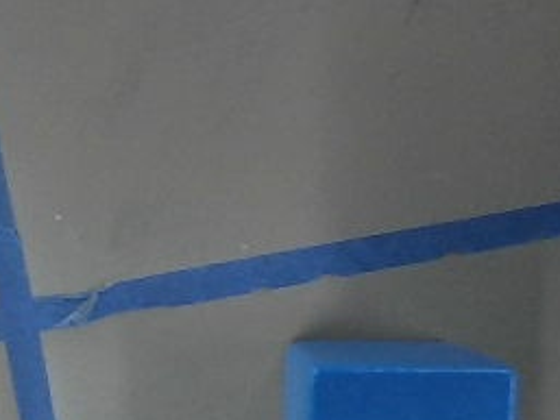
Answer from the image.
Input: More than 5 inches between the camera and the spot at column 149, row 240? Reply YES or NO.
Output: YES
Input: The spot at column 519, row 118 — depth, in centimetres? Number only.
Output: 29.0
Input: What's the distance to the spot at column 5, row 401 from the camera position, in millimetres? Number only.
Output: 275
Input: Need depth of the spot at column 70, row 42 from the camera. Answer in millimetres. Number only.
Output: 278
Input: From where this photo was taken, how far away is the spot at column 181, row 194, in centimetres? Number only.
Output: 28.1
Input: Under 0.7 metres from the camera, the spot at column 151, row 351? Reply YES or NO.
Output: YES
